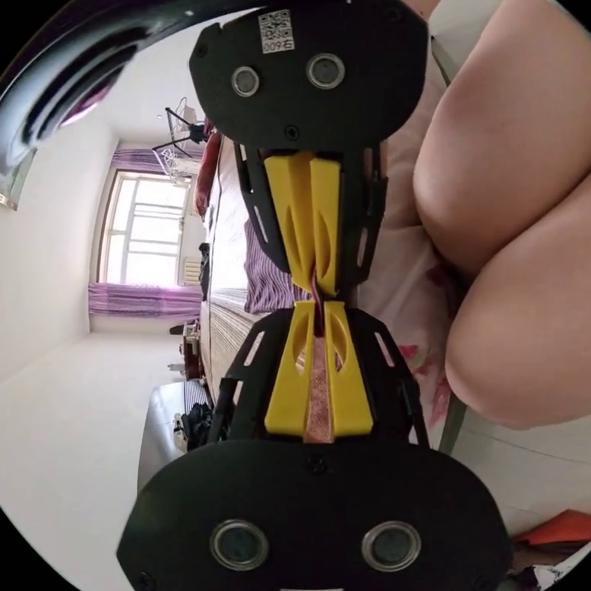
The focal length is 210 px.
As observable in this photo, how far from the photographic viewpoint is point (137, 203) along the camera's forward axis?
131.42 inches

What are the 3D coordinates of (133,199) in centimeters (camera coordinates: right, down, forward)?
(-320.0, -186.8, 328.9)

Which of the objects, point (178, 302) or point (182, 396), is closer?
point (182, 396)

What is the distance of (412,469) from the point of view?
39 millimetres

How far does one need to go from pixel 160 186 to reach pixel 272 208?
15.753 ft

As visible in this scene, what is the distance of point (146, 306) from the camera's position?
3472mm

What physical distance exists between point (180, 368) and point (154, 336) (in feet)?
5.602

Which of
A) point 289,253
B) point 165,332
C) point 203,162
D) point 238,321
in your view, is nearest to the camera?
point 289,253

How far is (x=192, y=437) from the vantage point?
72.9 centimetres

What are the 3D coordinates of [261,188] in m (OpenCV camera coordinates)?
(-0.016, -0.049, 0.092)

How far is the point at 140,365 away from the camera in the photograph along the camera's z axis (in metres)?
2.458

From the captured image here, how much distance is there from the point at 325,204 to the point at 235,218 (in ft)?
2.345

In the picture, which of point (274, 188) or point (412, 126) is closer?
point (274, 188)

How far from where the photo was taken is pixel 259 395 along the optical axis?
0.233ft

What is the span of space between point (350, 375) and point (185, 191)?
15.145 ft

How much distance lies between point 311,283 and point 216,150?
5.893 ft

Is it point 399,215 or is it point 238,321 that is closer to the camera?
point 399,215

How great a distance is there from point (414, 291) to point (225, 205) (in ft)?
3.169

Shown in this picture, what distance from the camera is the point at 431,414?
183 millimetres

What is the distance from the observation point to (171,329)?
12.056 ft

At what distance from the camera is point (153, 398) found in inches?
67.56

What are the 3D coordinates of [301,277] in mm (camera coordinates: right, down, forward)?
(3, -10, 115)

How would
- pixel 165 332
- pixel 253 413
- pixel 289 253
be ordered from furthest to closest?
pixel 165 332
pixel 289 253
pixel 253 413
